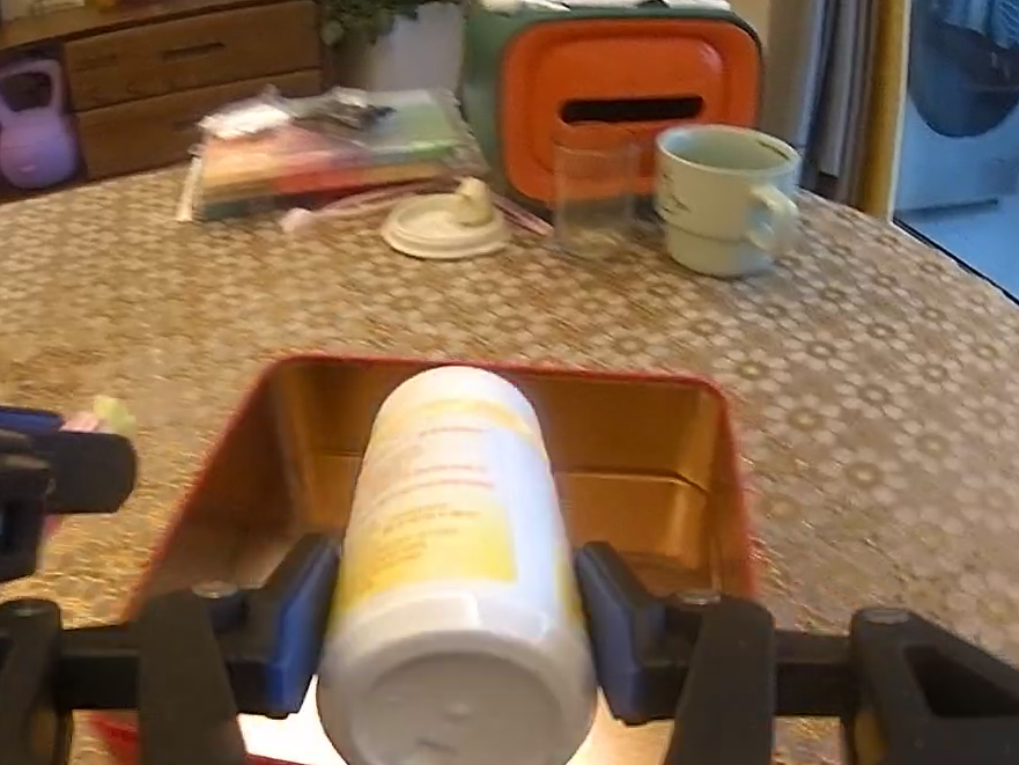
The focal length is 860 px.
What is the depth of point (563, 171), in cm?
51.3
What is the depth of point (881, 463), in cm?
36.7
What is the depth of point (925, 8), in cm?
155.0
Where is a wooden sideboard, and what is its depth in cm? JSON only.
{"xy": [148, 73], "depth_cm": 153.4}
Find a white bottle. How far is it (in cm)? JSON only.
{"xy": [457, 674], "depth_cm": 10.4}
